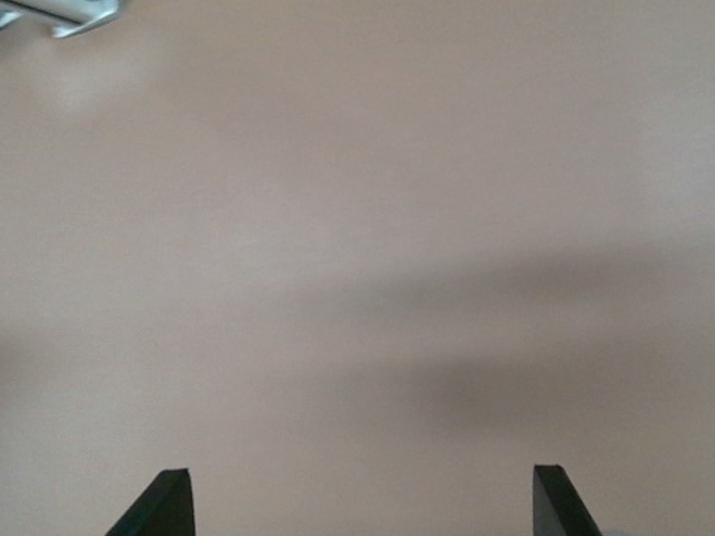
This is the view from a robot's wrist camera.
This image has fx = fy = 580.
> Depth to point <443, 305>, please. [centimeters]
~38.4 centimeters.
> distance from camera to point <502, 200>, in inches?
~14.1 inches.
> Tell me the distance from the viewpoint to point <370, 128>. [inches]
~15.7 inches.
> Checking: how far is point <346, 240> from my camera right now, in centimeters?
~41.8 centimeters.
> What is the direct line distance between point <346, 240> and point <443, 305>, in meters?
~0.086 meters.
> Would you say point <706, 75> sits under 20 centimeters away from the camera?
No.
